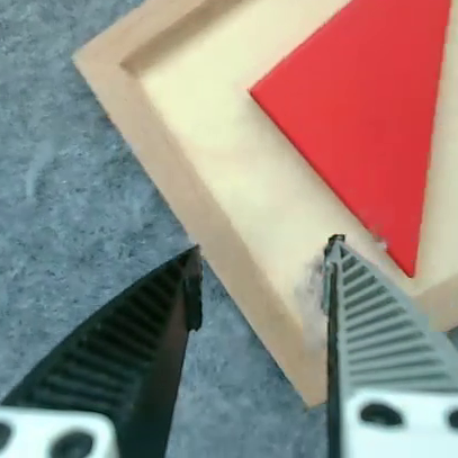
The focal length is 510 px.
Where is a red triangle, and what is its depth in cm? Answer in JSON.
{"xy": [351, 97], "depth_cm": 13.3}
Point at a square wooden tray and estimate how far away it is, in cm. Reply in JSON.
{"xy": [171, 72], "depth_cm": 13.9}
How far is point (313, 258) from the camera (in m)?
0.144
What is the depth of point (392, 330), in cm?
9.6
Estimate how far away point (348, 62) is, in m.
0.132
